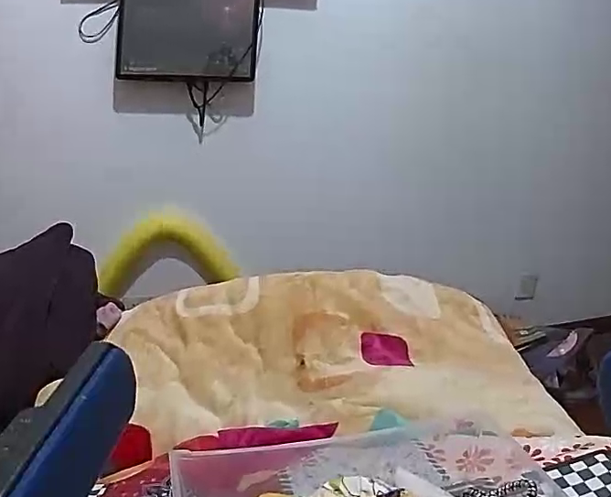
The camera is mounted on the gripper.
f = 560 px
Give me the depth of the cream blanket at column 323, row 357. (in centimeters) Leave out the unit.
88

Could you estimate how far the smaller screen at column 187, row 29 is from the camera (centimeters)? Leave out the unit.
144

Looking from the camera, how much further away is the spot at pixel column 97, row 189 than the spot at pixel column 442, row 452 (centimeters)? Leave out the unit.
115

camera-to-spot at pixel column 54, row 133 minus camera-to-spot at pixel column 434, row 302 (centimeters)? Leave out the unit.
48

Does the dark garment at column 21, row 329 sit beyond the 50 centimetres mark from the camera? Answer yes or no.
Yes

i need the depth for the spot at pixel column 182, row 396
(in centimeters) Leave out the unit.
81

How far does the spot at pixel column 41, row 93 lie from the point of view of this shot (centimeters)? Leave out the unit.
147

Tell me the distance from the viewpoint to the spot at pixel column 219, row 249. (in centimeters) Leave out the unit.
171

